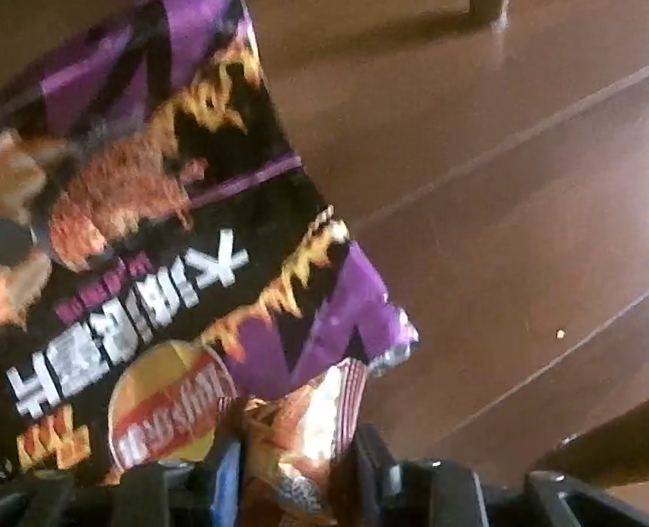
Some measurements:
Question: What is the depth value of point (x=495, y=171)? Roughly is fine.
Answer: about 39 cm

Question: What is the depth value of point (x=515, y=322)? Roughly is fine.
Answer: about 34 cm

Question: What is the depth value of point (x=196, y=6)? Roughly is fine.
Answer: about 19 cm

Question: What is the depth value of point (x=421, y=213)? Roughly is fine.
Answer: about 38 cm

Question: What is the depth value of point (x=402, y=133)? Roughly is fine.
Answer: about 41 cm

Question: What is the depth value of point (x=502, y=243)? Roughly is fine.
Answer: about 37 cm

